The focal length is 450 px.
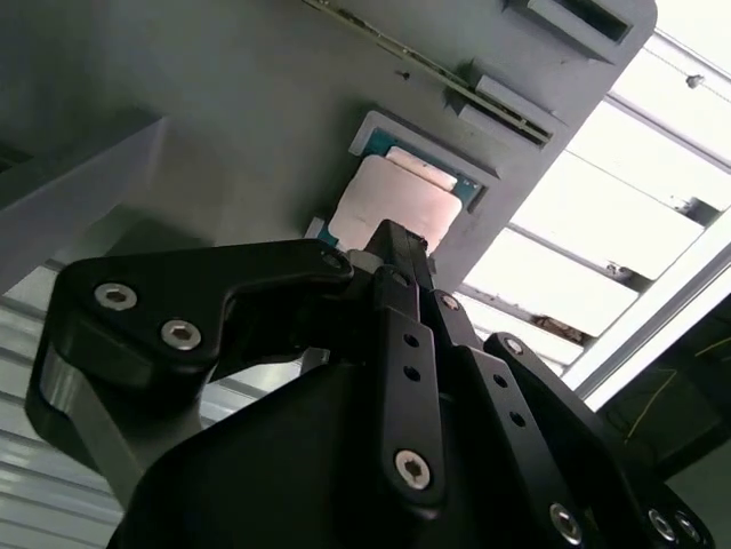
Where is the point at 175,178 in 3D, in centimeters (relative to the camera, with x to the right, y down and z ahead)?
(-7.9, -3.9, 18.9)

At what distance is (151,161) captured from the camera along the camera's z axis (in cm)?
18.3

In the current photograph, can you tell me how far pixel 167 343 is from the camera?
0.070 m

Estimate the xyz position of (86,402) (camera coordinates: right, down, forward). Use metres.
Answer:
(-0.044, 0.021, 0.071)

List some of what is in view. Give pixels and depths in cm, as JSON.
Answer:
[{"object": "cpu", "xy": [401, 205], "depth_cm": 17.6}]

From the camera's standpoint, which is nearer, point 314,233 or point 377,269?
point 377,269

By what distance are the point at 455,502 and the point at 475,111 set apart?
4.71 inches

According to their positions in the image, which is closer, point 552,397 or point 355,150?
point 552,397

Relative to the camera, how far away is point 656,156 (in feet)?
0.602

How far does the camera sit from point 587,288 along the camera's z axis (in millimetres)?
217

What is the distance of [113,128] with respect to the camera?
156 millimetres

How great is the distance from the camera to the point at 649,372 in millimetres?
1295

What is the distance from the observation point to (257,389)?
0.871 ft

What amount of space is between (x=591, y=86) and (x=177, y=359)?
0.166 meters

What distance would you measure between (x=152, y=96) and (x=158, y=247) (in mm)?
68

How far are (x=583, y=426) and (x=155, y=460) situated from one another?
0.280 ft

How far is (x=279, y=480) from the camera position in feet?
0.205

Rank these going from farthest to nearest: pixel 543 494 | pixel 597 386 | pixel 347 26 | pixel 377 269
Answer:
1. pixel 597 386
2. pixel 347 26
3. pixel 377 269
4. pixel 543 494
